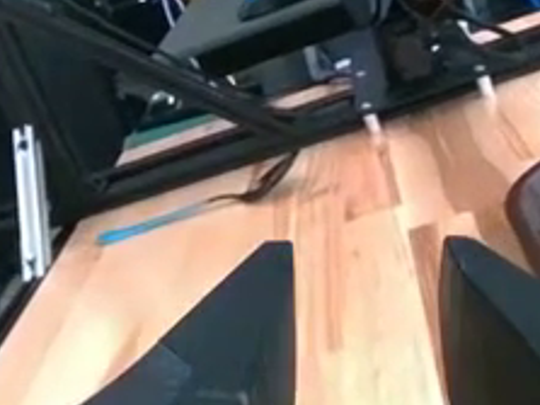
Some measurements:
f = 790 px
(1) Is the spot at pixel (240,384) out past 3.3 centimetres from the camera? Yes or no?
Solution: yes
(2) Is the spot at pixel (95,234) out past 200 centimetres from the camera? Yes or no?
Solution: no
(3) Is the spot at pixel (231,248) out past 81 centimetres from the camera? Yes or no?
Solution: no
